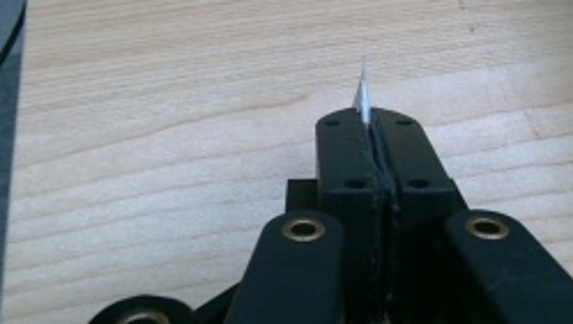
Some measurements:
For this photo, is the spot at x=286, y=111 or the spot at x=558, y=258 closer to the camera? The spot at x=558, y=258.
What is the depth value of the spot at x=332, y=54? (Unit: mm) 170 mm.
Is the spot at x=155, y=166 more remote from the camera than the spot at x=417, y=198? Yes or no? Yes.
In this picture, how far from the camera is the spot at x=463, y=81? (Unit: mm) 162 mm.
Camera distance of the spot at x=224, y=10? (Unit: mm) 181 mm.
